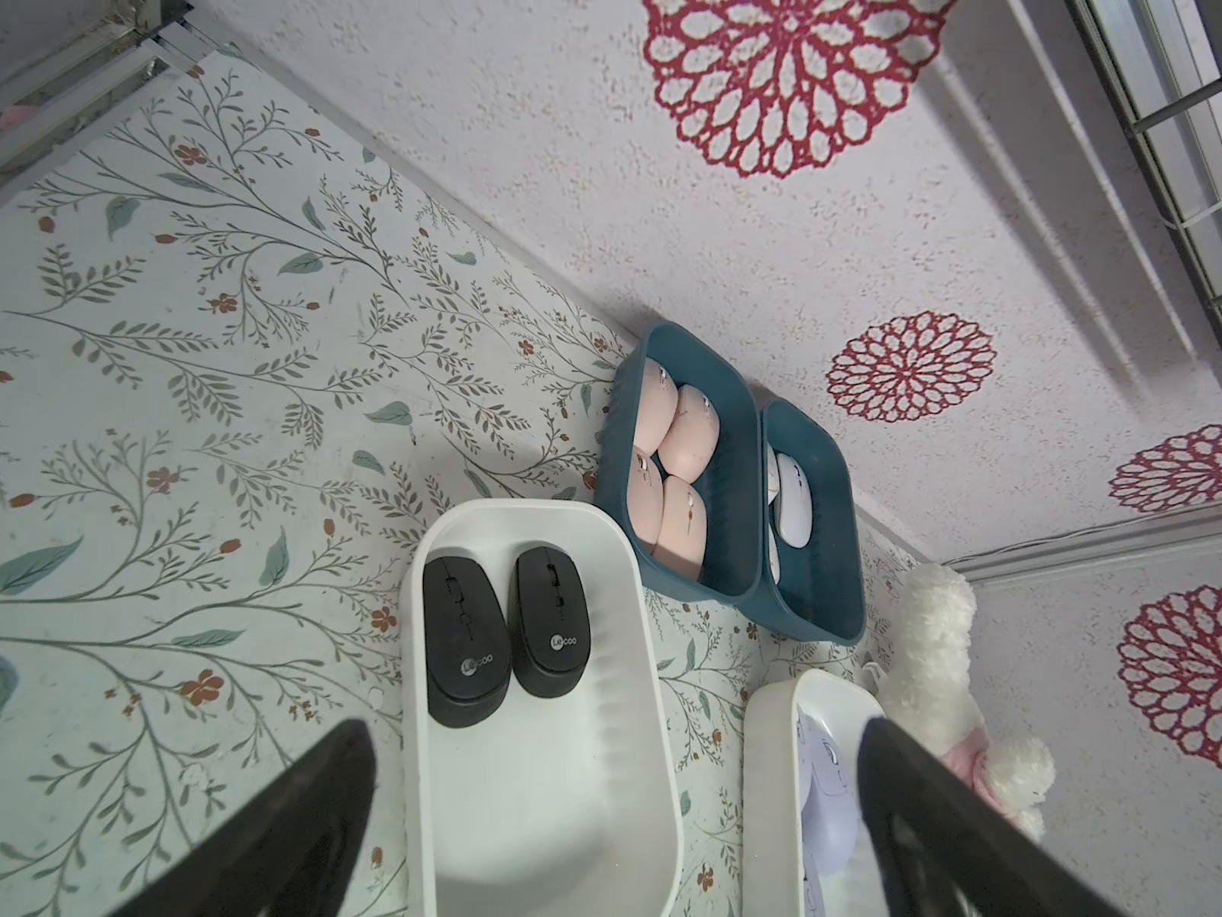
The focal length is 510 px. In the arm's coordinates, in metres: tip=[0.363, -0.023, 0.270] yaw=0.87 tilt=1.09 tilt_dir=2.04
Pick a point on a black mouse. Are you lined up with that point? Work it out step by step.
Black mouse: at (468, 647)
Going straight down, the gripper lands at: (337, 745)
Gap right in the picture ≈ 0.054 m
Gap up in the picture ≈ 0.049 m
Picture right, in the arm's axes = (cos(yaw), sin(yaw)) = (cos(0.87), sin(0.87)) = (0.645, 0.764)
Picture up, in the arm's axes = (-sin(yaw), cos(yaw)) = (-0.764, 0.645)
Move = gap right · picture right + gap up · picture up = 0.054 · (0.645, 0.764) + 0.049 · (-0.764, 0.645) = (-0.003, 0.073) m
Target = tip + move = (0.363, -0.023) + (-0.003, 0.073) = (0.360, 0.050) m
Distance to move = √((-0.003)² + 0.073²) = 0.073 m
Lined up (within 0.02 m)? 0.073 ≥ 0.02, so no
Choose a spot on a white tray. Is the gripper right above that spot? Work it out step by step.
White tray: at (539, 794)
Going straight down, the gripper lands at: (337, 745)
Gap right in the picture ≈ 0.127 m
Gap up in the picture ≈ -0.026 m
Picture right, in the arm's axes = (cos(yaw), sin(yaw)) = (cos(0.87), sin(0.87)) = (0.645, 0.764)
Picture up, in the arm's axes = (-sin(yaw), cos(yaw)) = (-0.764, 0.645)
Move = gap right · picture right + gap up · picture up = 0.127 · (0.645, 0.764) + (-0.026) · (-0.764, 0.645) = (0.102, 0.080) m
Target = tip + move = (0.363, -0.023) + (0.102, 0.080) = (0.465, 0.057) m
Distance to move = √(0.102² + 0.080²) = 0.130 m
Lined up (within 0.02 m)? 0.130 ≥ 0.02, so no
